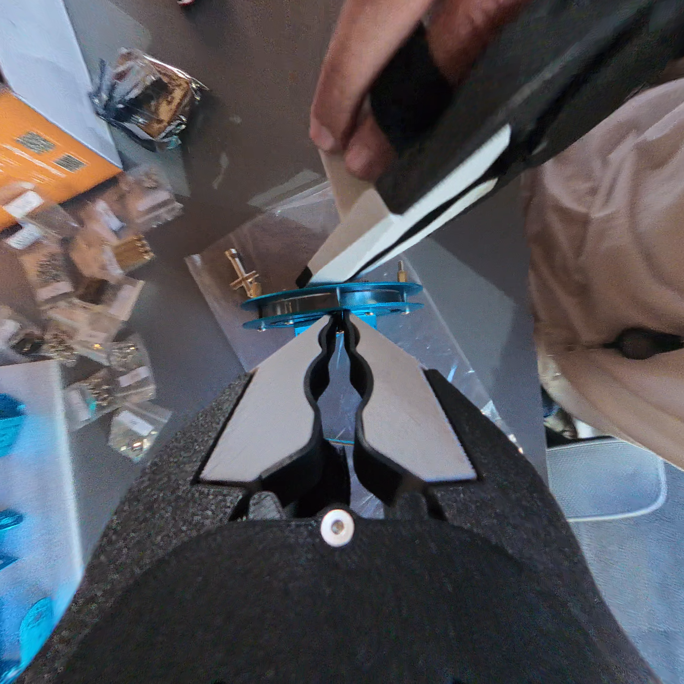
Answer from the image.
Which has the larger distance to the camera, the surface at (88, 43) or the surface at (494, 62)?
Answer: surface at (88, 43)
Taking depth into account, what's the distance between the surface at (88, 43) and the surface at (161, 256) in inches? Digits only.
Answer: 8.7
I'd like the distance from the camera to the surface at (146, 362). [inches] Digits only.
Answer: 10.7
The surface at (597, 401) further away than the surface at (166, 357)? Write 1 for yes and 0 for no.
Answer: 1
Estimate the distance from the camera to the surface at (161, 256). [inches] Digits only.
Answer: 10.7
